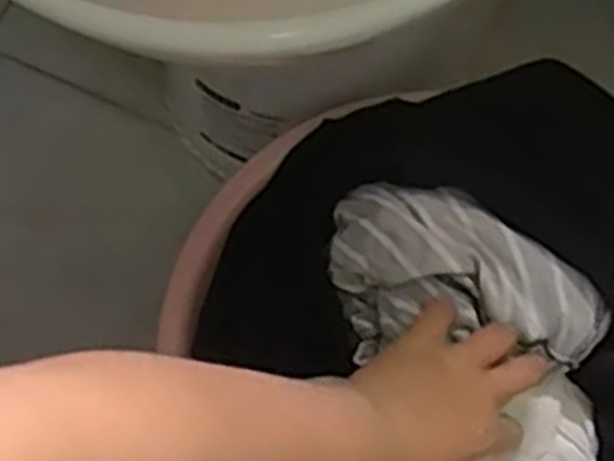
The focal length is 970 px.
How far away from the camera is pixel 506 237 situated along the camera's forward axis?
57.1 cm

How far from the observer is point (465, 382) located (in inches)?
20.19

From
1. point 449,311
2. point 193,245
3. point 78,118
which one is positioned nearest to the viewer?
point 449,311

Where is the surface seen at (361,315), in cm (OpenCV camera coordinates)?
(3.3, 5.2, 59.2)

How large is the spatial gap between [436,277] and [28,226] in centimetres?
37.4

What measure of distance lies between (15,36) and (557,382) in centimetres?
52.3

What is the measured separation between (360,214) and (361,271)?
0.115 ft

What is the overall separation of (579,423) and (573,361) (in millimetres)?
45

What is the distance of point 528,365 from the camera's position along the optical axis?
0.54m

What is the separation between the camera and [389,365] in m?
0.51

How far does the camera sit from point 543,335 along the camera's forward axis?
0.57 meters

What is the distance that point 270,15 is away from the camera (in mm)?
371

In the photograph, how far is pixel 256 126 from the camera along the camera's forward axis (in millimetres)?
702

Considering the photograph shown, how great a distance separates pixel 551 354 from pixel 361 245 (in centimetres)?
13.0

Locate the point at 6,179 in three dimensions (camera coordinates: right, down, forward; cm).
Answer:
(-24.6, -4.1, 79.5)

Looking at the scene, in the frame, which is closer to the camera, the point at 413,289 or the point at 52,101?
the point at 413,289

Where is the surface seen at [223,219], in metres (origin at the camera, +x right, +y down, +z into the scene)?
(-0.054, -0.007, 0.629)

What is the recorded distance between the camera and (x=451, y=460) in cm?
49.3

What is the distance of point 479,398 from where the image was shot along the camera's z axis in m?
0.51

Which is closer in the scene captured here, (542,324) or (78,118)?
(542,324)

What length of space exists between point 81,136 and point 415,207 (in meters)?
0.35

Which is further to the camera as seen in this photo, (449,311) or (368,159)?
(368,159)

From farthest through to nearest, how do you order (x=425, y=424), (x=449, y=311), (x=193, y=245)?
(x=193, y=245), (x=449, y=311), (x=425, y=424)
